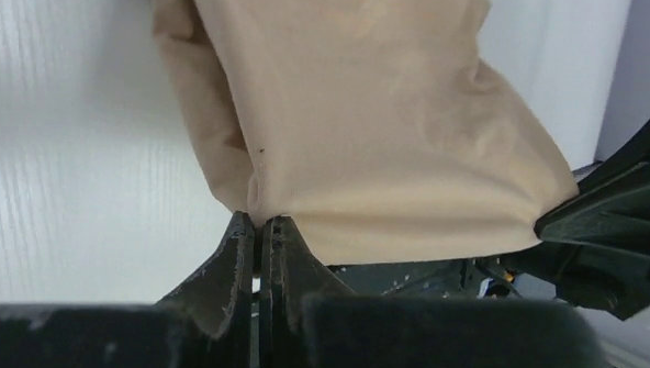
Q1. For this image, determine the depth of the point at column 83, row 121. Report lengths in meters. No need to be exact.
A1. The depth is 0.22 m.

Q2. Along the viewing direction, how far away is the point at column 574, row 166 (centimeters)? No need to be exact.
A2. Its depth is about 69 cm.

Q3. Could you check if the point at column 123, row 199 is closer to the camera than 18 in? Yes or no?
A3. Yes.

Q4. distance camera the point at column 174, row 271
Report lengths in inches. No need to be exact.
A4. Depth: 11 in.

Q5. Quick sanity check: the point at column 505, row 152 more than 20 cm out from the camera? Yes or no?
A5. Yes.

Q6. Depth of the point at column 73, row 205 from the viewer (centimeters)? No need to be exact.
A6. 22 cm, roughly.

